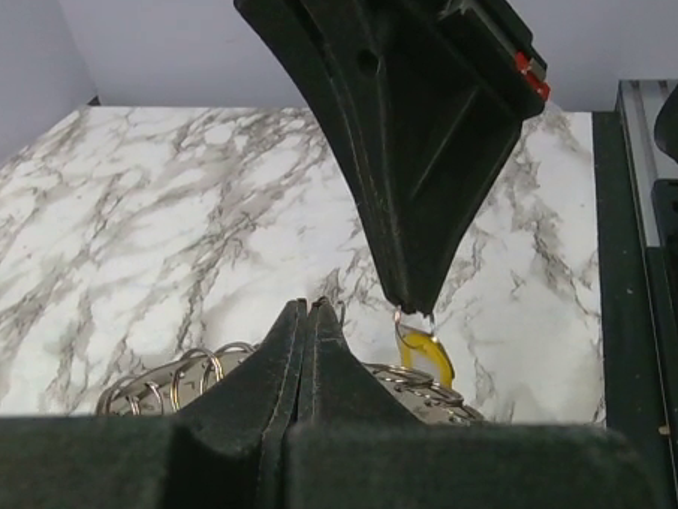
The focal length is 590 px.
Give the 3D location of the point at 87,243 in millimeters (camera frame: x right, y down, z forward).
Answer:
(-250, -11, 580)

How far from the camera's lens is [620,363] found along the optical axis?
1.296ft

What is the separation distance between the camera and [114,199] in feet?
2.10

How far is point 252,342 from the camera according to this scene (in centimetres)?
44.7

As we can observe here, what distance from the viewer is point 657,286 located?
0.44 m

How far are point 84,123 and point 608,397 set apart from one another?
29.12 inches

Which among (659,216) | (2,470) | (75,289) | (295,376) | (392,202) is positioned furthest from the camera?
(75,289)

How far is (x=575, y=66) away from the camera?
67.7cm

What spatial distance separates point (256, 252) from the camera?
533mm

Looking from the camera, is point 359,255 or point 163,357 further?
point 359,255

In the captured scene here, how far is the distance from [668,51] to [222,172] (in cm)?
51.4

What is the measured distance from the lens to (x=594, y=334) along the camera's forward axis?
16.10 inches

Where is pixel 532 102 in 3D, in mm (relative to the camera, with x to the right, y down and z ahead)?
(68, -54, 206)

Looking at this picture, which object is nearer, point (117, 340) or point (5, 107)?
point (117, 340)

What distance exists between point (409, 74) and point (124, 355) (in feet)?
1.14

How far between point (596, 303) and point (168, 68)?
0.67 metres

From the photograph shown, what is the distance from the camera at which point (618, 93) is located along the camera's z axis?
26.67 inches

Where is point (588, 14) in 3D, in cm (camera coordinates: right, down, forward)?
(27.5, -26.5, 63.7)

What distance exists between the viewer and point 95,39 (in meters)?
0.84

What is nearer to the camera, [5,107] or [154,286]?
[154,286]

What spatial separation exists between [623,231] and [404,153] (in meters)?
0.37

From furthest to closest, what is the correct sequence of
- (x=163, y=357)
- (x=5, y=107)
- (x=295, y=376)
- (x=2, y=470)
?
(x=5, y=107) → (x=163, y=357) → (x=295, y=376) → (x=2, y=470)
